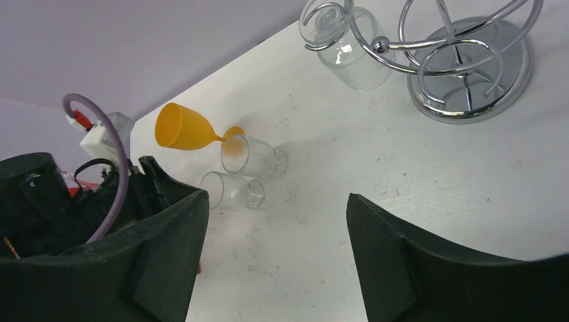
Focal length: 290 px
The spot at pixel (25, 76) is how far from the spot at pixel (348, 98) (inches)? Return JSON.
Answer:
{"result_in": 28.3}
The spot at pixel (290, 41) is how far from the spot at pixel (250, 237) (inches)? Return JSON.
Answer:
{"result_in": 16.1}
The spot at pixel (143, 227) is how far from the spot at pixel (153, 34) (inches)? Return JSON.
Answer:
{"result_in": 24.3}
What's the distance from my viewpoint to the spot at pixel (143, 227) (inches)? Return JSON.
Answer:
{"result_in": 3.7}
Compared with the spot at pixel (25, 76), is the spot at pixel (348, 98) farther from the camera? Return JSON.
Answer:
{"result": false}
